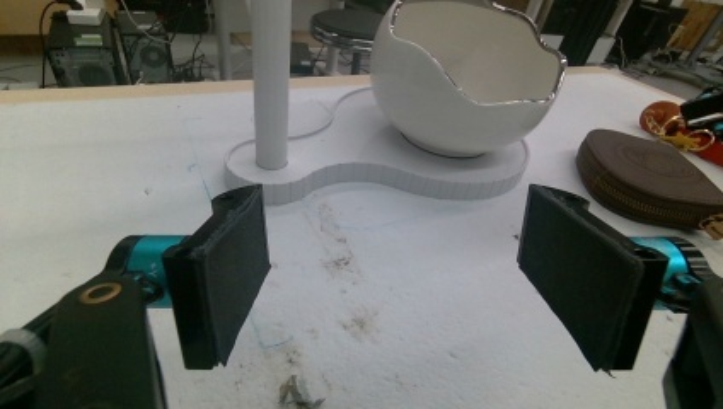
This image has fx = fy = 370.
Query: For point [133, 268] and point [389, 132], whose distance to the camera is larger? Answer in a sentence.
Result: I'd go with point [389, 132].
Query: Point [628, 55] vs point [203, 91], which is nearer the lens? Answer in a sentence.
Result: I'd say point [203, 91].
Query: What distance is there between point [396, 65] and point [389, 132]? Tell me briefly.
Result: ~6.9cm
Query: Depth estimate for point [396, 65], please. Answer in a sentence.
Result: It's roughly 23.7cm from the lens.
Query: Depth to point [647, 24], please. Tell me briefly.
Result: 310.5cm, roughly.
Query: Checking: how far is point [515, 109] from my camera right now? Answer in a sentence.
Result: That's 22.9cm.
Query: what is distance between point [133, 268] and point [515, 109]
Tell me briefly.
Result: Looks like 22.1cm.
